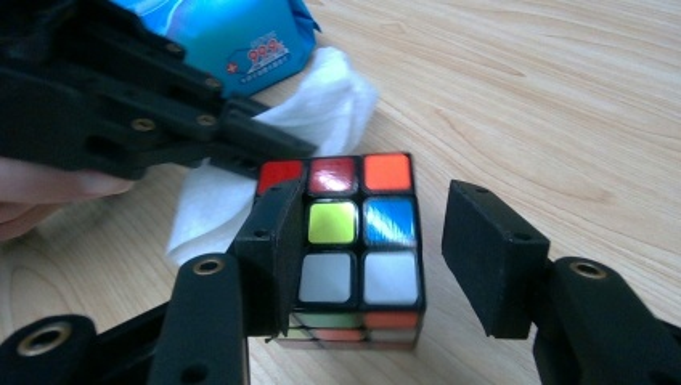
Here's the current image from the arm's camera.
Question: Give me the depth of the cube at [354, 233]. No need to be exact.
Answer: approximately 4 in

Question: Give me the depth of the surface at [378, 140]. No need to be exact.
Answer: approximately 8 in

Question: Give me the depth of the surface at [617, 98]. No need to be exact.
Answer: approximately 8 in

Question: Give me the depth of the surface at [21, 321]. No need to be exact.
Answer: approximately 7 in

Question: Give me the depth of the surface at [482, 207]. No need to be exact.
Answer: approximately 3 in

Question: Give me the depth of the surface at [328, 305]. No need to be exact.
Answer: approximately 3 in

